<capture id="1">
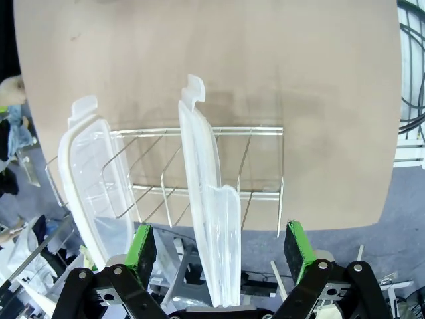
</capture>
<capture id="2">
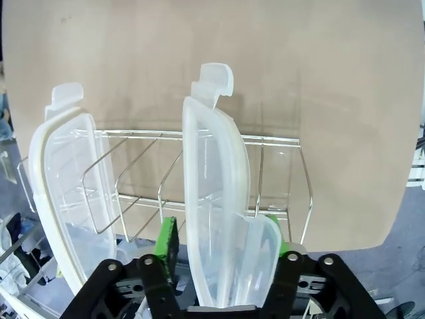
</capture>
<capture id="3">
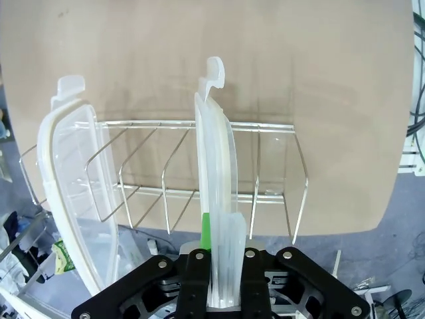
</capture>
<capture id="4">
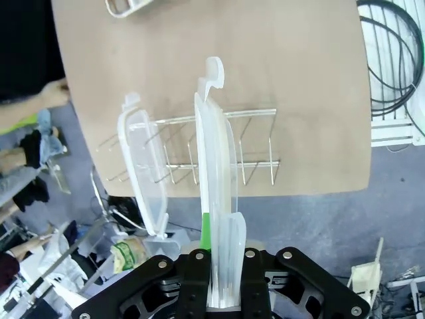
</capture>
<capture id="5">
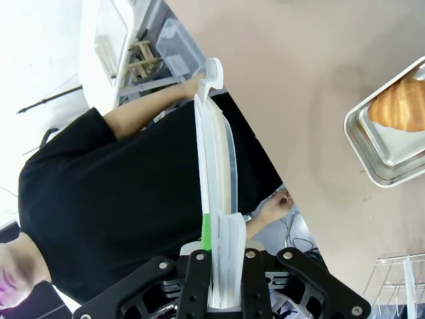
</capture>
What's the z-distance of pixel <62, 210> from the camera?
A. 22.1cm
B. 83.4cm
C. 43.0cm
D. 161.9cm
C. 43.0cm
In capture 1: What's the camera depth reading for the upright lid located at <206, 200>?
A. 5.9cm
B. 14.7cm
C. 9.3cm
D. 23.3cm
B. 14.7cm
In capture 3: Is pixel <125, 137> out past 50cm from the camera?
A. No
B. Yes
A. No
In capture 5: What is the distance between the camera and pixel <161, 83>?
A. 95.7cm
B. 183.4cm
B. 183.4cm
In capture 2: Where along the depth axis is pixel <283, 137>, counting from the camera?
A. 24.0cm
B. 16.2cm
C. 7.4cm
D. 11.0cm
A. 24.0cm
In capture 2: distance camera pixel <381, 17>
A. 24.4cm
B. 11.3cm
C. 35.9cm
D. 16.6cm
D. 16.6cm
